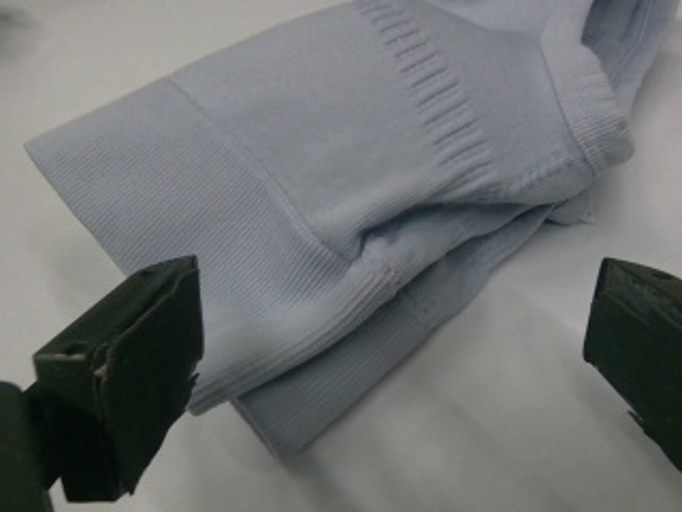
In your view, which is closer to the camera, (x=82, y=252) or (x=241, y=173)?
(x=241, y=173)

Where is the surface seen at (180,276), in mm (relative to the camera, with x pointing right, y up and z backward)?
(-29, -4, -84)

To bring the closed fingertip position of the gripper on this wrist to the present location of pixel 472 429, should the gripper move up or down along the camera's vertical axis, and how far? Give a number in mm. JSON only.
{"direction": "down", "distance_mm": 40}

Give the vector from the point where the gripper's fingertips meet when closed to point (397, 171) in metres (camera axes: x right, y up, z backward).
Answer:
(0.005, 0.030, -0.015)

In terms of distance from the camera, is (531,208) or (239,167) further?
(531,208)

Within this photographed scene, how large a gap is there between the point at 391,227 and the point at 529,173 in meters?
0.041

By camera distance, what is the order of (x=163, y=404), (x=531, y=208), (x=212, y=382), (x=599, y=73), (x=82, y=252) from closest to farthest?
(x=163, y=404), (x=212, y=382), (x=599, y=73), (x=531, y=208), (x=82, y=252)

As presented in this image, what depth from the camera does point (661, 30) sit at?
8.00 inches

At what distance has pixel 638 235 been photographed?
16.2 cm

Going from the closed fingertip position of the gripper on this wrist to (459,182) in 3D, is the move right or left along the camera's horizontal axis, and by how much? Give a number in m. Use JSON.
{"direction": "right", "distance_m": 0.022}

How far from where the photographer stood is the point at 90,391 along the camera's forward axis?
6.1 cm

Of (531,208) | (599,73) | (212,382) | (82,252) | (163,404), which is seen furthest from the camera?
(82,252)

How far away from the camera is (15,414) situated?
57 millimetres

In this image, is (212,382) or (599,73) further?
(599,73)

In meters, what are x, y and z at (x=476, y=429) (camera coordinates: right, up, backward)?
(0.036, -0.046, -0.123)

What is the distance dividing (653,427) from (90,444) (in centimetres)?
8.7

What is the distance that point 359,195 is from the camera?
0.128 meters

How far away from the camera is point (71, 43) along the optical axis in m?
0.336

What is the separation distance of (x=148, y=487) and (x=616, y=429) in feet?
0.406

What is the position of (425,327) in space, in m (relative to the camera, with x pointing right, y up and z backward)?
(0.026, -0.022, -0.141)

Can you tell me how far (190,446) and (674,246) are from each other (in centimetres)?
16.9

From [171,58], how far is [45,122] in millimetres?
87

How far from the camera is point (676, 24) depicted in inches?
10.48

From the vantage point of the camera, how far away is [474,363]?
0.136m

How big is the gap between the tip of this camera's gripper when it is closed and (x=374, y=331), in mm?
27

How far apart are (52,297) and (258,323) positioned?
0.312 feet

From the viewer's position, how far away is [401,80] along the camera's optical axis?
13.7cm
